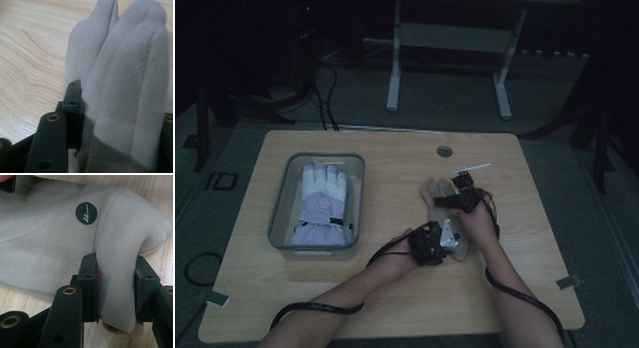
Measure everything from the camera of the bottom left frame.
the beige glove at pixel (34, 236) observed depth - 0.12 meters
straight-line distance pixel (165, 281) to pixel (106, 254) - 0.05 meters
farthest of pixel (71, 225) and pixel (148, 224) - pixel (71, 225)
